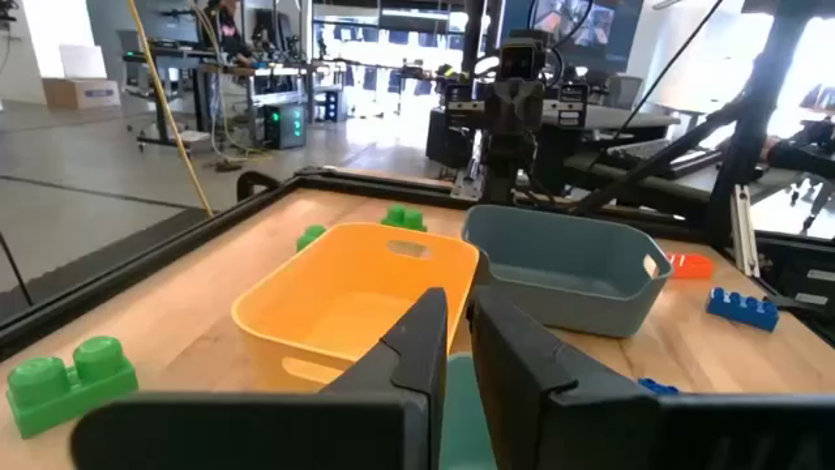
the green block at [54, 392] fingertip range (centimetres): 31
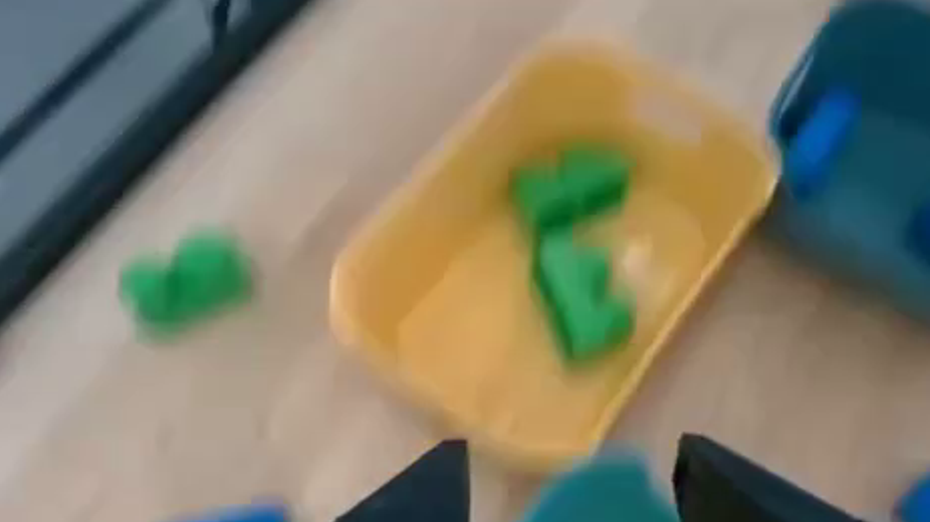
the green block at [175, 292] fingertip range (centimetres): 32
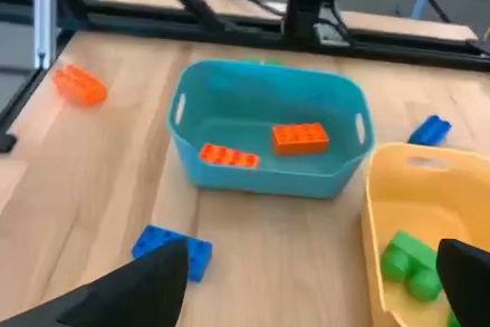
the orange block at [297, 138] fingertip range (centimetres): 32
